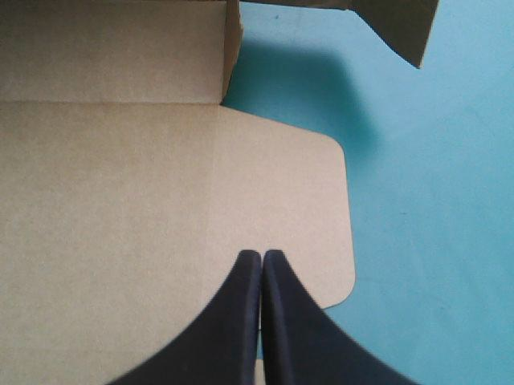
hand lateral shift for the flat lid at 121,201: 3.8 inches left.
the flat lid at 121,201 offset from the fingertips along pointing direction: 6.0 inches.
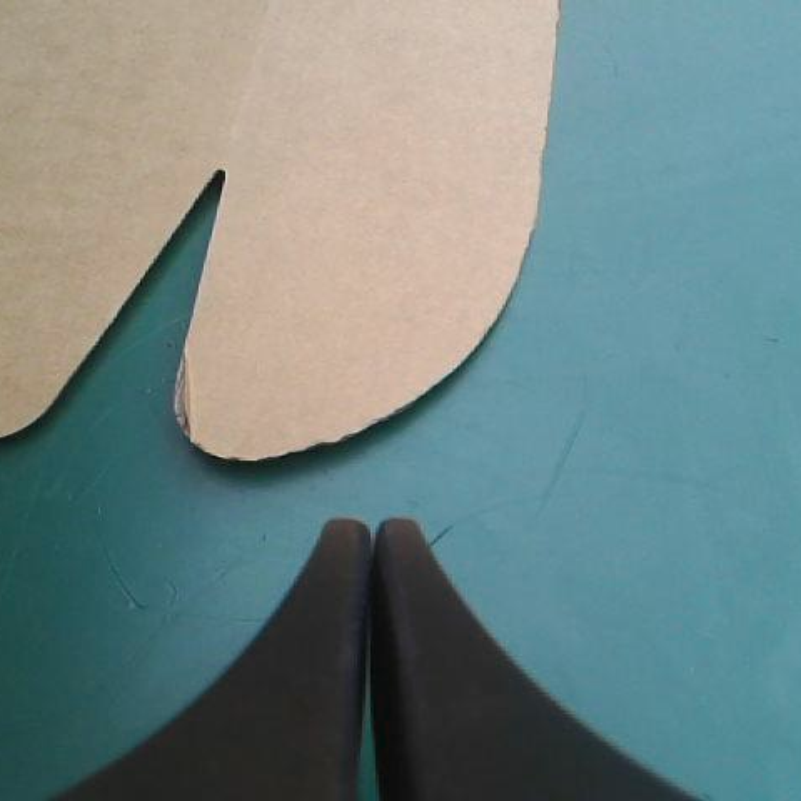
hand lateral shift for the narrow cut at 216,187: 1.9 inches left.
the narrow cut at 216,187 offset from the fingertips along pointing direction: 6.2 inches.
